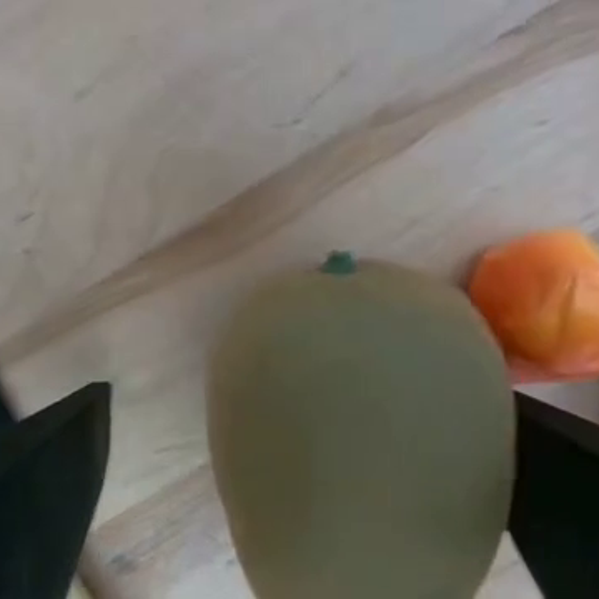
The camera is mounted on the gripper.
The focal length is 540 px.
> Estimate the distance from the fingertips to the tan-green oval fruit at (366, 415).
3.3 centimeters, roughly.
